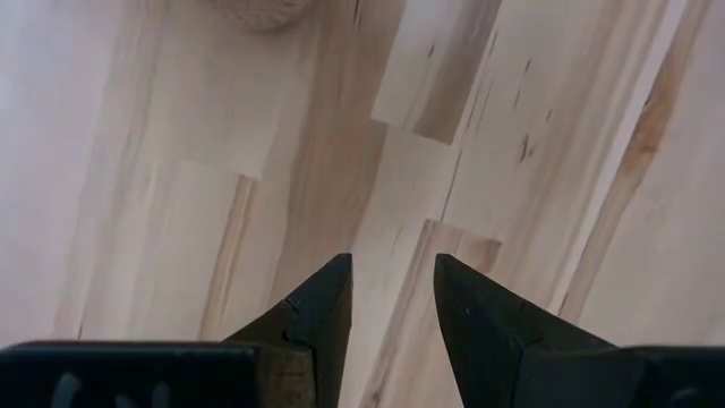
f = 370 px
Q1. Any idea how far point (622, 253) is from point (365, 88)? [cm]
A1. 16.5 cm.

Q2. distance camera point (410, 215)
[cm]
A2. 19.5 cm.

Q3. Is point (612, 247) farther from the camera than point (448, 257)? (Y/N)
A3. Y.

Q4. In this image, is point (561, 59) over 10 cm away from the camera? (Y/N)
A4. Y.

